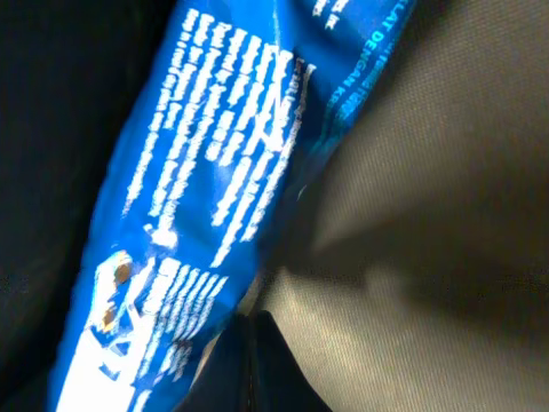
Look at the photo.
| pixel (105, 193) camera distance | 8.0 cm. |
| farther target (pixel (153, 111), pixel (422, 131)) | Pixel (422, 131). |
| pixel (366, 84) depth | 7.5 cm. |
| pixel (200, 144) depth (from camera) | 7.3 cm. |
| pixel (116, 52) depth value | 6.9 cm. |
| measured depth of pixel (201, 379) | 6.1 cm. |
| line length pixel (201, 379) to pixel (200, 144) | 4.3 cm. |
